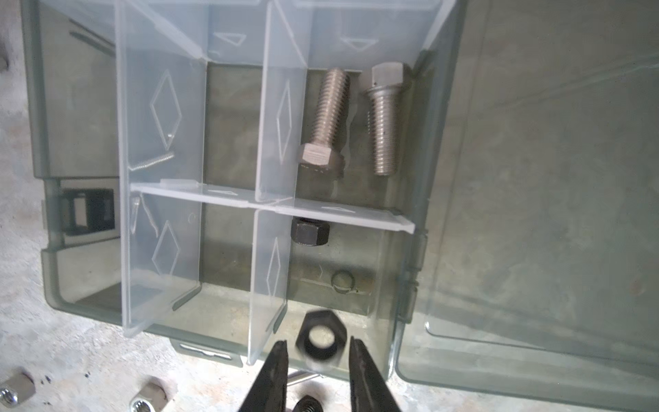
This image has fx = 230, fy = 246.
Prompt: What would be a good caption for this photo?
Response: A robot gripper works over an open, see-through plastic organizer holding metal hardware.

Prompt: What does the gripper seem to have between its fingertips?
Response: A dark hex nut

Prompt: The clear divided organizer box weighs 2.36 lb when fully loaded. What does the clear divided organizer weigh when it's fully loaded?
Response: 2.36 lb

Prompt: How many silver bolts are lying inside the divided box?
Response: Two

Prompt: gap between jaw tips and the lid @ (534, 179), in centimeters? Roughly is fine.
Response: About 15 centimeters

